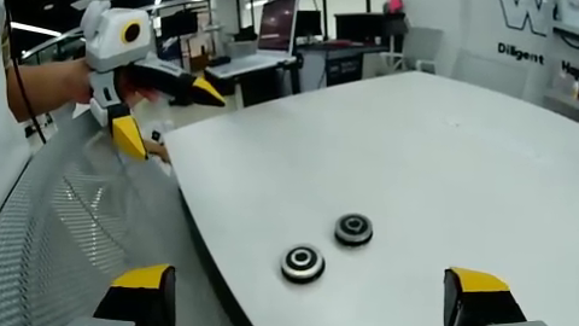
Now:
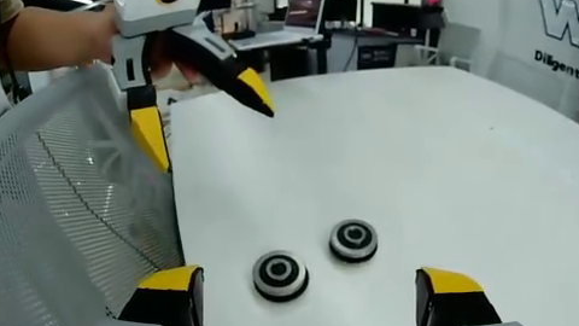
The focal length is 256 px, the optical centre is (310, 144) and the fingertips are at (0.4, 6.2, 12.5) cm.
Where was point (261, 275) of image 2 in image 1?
[287, 263]
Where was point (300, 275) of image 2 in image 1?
[318, 261]
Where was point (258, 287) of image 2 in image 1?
[286, 273]
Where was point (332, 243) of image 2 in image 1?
[337, 232]
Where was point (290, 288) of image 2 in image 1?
[311, 271]
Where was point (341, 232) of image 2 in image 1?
[343, 223]
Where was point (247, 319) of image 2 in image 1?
[280, 300]
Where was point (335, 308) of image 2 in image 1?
[349, 286]
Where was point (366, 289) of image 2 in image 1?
[369, 265]
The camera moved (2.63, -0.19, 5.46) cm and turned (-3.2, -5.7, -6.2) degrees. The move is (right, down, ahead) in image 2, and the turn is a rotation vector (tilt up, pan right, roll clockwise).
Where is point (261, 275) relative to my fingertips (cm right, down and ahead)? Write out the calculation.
Same point in image 1: (287, 263)
Lens distortion: large, but it has little effect on this depth
Without the rotation = (287, 263) rotated by (3.2, 5.7, 6.2) degrees = (301, 244)
Shift in x = 301 − 261 = 40 px
Pixels from centre = 301 − 310 = -9 px
Depth = (focal length × move right − pixels from centre × move ahead) ÷ shift = (256 × 2.63 − (-9) × 5.46) ÷ 40 = (673.28 − (-49.14)) ÷ 40 = 722.42 ÷ 40 = 18.1 cm
Right of the camera ≈ -3.9 cm
Down from the camera ≈ 10.4 cm
From the fingertips = (right, down, depth) − fingertips = (-3.9, 10.4, 18.1) − (0.4, 6.2, 12.5) = (-4.3, 4.2, 5.6) cm
Between the fingers? no
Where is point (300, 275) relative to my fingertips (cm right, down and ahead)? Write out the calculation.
Same point in image 1: (318, 261)
Lens distortion: large, but it has little effect on this depth
Without the rotation = (318, 261) rotated by (3.2, 5.7, 6.2) degrees = (331, 246)
Shift in x = 331 − 300 = 31 px
Pixels from centre = 331 − 310 = 21 px
Depth = (focal length × move right − pixels from centre × move ahead) ÷ shift = (256 × 2.63 − 21 × 5.46) ÷ 31 = (673.28 − 114.66) ÷ 31 = 558.62 ÷ 31 = 18.0 cm
Right of the camera ≈ -0.8 cm
Down from the camera ≈ 10.2 cm
From the fingertips = (right, down, depth) − fingertips = (-0.8, 10.2, 18.0) − (0.4, 6.2, 12.5) = (-1.2, 4.0, 5.5) cm
Between the fingers? no
